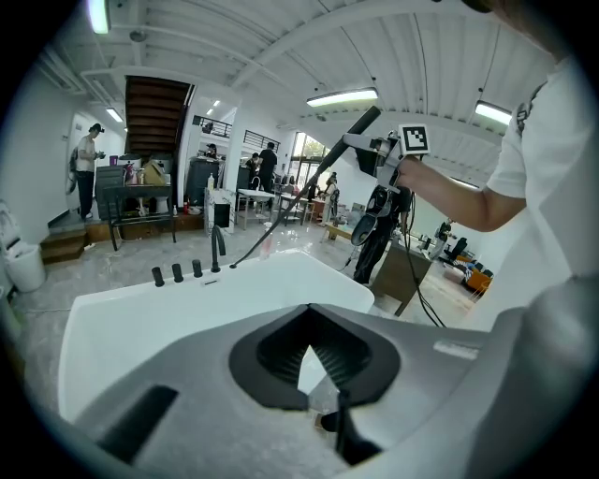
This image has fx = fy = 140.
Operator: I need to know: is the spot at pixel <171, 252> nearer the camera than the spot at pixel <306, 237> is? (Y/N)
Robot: Y.
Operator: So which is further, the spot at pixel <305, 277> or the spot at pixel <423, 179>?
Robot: The spot at pixel <305, 277>.
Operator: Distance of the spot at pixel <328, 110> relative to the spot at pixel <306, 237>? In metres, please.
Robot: 2.97m.
